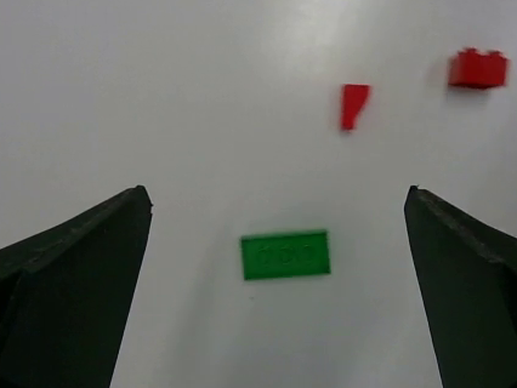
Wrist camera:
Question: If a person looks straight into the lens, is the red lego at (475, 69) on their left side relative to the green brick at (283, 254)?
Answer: yes

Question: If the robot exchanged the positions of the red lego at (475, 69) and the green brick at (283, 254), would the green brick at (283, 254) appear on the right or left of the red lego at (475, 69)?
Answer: right

